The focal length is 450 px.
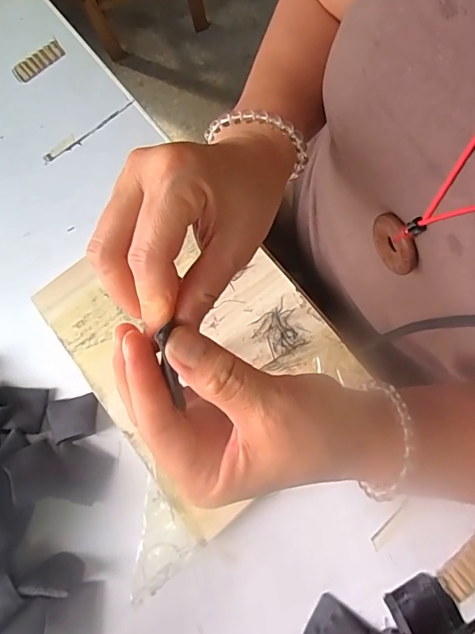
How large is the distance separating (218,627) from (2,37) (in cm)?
58.9

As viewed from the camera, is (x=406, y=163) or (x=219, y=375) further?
(x=406, y=163)

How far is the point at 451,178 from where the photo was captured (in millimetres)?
202

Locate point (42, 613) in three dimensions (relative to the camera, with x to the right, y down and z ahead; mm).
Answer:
(-143, 210, 404)

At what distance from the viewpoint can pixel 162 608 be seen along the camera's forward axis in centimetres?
41.9

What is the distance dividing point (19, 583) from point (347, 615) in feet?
0.818

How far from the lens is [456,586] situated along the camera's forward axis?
397 mm

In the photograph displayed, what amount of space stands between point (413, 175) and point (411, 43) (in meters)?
0.063

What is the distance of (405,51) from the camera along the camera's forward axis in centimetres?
19.1

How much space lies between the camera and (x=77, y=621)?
1.348 feet

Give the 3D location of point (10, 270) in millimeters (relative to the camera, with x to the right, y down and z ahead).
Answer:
(-220, -54, 456)

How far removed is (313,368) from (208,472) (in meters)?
0.193

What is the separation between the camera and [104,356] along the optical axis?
1.339 feet

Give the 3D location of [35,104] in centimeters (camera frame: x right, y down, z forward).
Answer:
(-21.0, -22.7, 45.0)

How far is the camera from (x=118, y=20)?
46.85 inches

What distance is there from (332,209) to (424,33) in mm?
184

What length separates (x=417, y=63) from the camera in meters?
0.190

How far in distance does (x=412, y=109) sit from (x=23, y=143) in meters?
0.403

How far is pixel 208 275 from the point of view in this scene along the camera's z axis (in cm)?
21.2
